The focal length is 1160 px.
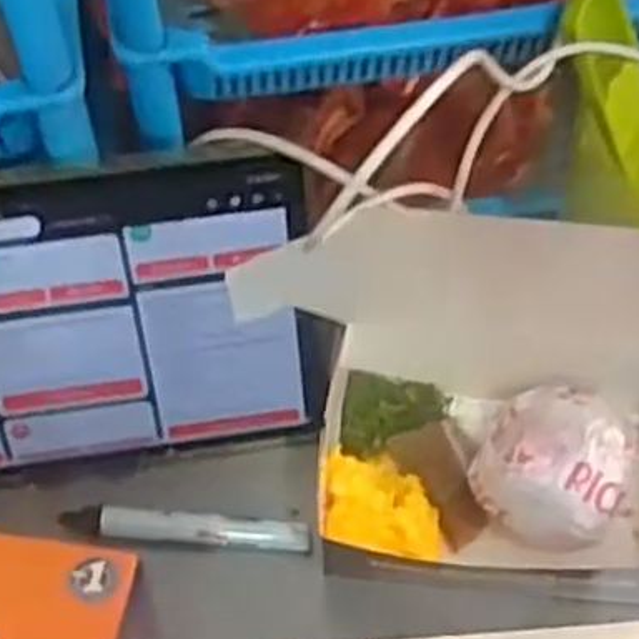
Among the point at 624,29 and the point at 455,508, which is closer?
the point at 624,29

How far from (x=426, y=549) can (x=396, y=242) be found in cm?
15.5

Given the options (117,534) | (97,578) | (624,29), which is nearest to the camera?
(97,578)

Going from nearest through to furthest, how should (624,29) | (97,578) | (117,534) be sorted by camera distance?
(97,578) → (624,29) → (117,534)

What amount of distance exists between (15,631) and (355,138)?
379mm

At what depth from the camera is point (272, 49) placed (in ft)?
1.777

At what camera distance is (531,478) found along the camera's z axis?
0.550 m

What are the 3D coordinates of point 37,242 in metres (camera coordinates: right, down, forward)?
(-0.129, -0.035, 0.536)

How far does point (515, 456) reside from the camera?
22.01 inches

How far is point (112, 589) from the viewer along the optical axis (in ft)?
1.463

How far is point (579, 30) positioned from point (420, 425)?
8.39 inches

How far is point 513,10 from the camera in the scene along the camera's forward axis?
54.9cm

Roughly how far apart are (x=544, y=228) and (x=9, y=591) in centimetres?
30.7

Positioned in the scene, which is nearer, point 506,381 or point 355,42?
point 355,42

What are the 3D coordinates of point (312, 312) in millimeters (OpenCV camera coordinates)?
(-4, -3, 582)

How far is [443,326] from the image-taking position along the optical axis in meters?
0.608

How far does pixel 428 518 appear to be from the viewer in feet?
1.865

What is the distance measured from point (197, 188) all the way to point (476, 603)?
25.2 centimetres

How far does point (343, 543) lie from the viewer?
0.550 metres

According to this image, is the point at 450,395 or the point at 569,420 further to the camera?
the point at 450,395

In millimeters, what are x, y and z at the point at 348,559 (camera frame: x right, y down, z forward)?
(14, 117, 556)

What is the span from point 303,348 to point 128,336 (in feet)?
0.289

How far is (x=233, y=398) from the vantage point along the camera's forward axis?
601mm
